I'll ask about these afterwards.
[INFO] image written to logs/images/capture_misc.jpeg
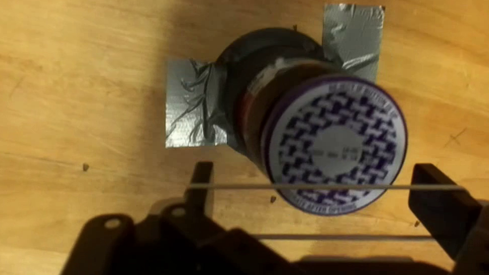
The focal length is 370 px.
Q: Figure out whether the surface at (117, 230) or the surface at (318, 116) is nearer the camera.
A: surface at (117, 230)
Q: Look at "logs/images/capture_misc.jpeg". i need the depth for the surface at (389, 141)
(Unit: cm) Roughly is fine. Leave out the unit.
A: 16
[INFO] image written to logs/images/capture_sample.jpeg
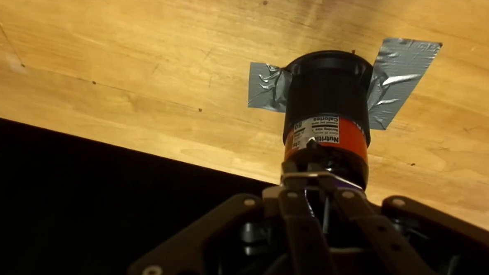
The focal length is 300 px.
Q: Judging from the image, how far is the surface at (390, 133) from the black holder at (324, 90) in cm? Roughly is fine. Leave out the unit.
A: 15
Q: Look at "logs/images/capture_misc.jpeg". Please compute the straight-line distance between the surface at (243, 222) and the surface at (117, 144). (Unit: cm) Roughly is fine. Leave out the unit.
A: 13
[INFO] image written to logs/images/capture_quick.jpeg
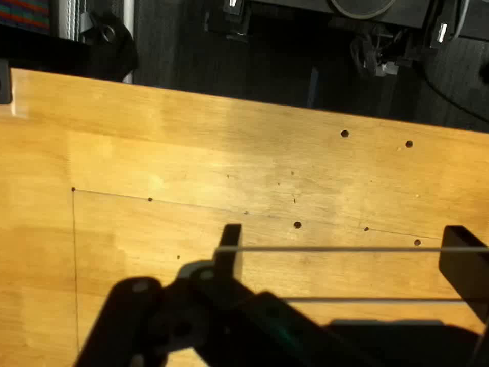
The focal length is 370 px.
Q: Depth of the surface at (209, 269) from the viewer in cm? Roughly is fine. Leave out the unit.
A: 12
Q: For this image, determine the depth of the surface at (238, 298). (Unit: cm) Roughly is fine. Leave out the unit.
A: 10
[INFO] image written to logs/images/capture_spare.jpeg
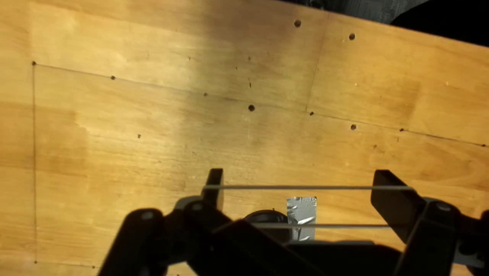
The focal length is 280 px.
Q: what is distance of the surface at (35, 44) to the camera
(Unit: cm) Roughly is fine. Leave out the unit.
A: 37
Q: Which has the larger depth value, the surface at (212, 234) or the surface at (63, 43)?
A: surface at (63, 43)
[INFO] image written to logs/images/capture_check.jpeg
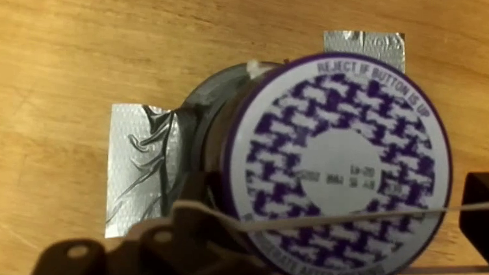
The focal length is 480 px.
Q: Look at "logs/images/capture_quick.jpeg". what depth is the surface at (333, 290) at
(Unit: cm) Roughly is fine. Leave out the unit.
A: 51
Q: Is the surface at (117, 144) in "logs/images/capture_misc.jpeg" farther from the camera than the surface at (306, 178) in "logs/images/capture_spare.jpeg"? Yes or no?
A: no
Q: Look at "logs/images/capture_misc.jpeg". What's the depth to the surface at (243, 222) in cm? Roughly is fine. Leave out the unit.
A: 33
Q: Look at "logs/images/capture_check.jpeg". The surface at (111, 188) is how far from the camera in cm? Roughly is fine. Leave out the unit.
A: 26
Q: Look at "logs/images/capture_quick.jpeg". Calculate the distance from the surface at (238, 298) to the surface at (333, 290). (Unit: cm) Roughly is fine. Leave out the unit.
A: 44
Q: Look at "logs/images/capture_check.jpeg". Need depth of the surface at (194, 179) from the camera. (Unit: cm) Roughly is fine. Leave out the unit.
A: 15
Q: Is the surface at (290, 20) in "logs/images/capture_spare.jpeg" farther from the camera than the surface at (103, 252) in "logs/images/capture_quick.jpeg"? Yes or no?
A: no
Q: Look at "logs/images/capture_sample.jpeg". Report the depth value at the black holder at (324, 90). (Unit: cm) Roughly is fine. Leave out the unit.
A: 28
